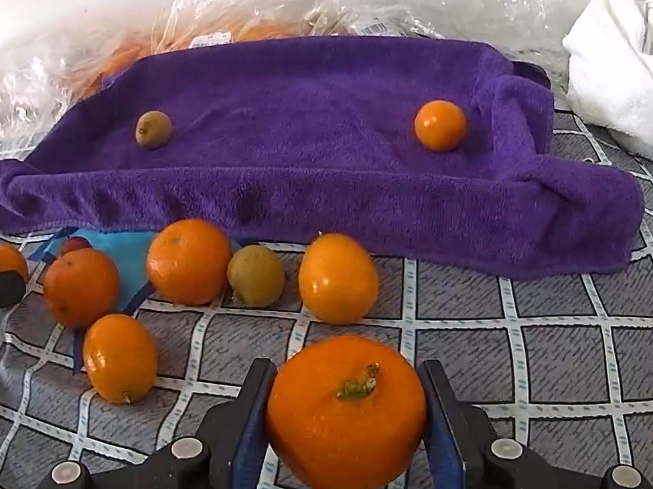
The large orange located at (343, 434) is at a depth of 0.09 m.
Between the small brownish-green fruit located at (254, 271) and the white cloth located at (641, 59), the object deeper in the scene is the white cloth.
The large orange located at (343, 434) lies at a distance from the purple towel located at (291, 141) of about 0.21 m.
